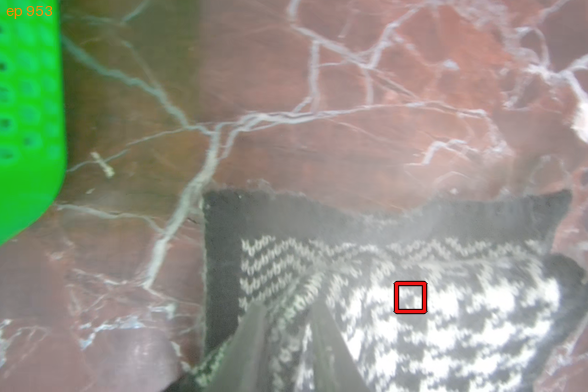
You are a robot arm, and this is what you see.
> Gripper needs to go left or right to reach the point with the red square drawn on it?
Easy: right.
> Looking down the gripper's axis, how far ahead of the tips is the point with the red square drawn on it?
Looks like 2.2 centimetres.
